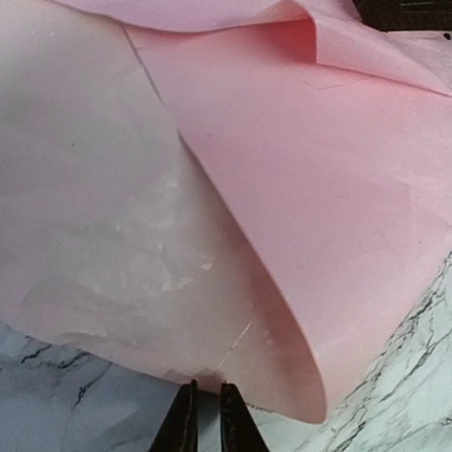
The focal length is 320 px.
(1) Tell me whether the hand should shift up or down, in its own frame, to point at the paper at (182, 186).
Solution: up
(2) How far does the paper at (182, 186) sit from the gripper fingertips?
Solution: 2.6 inches
